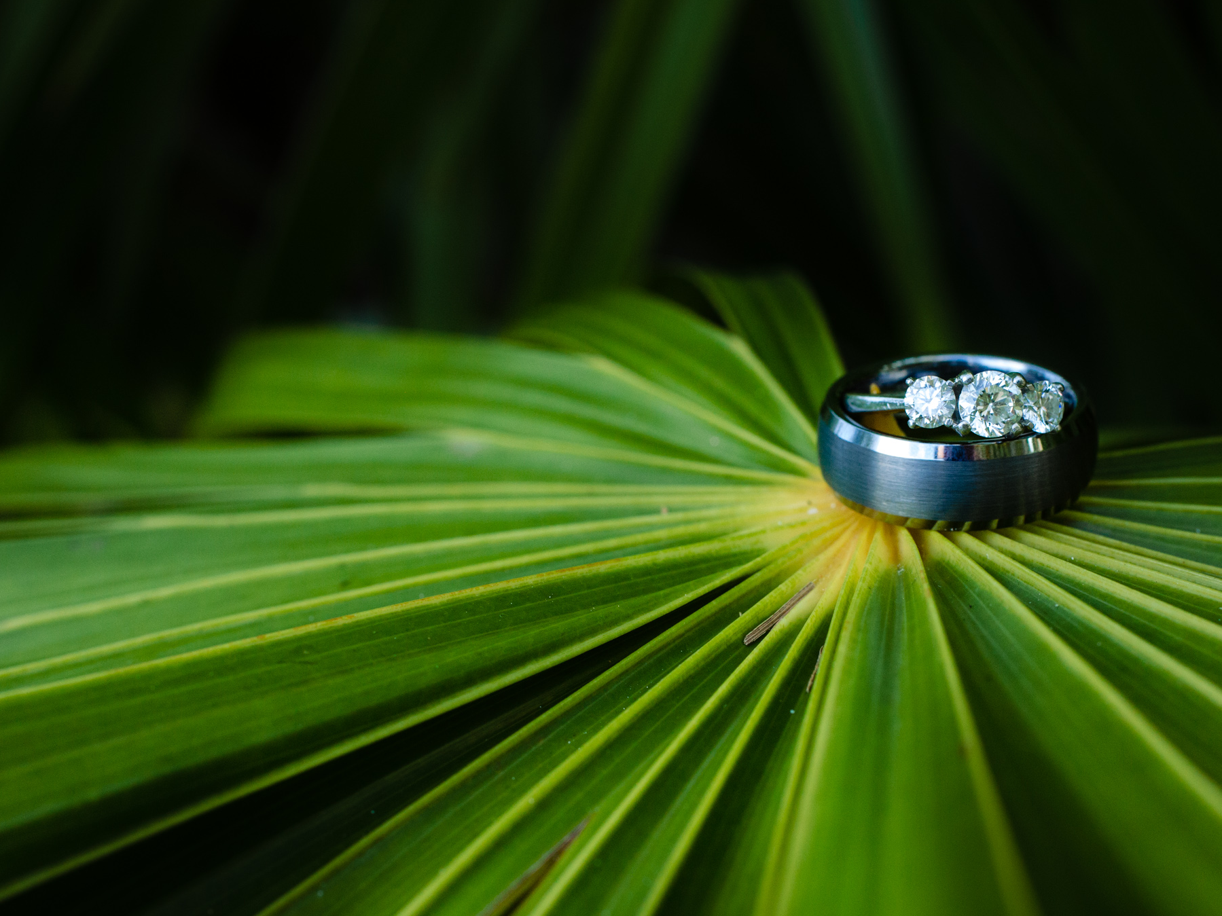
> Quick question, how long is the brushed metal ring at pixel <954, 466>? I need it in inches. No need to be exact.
~1 inch
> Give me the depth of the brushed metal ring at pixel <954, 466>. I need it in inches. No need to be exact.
~4 inches
